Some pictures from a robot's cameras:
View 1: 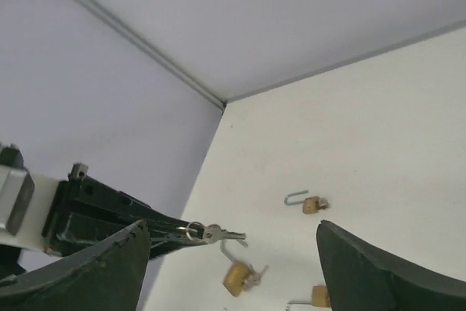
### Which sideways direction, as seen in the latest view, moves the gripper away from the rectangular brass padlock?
left

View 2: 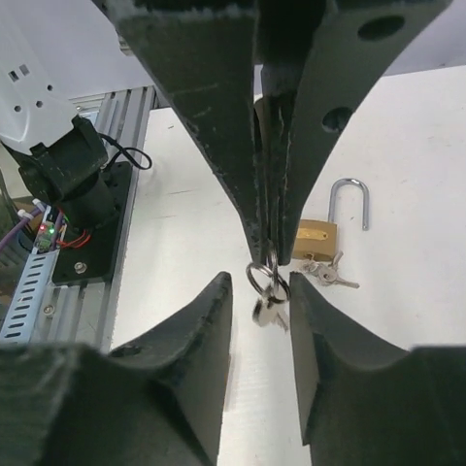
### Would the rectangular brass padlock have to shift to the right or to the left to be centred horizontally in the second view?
left

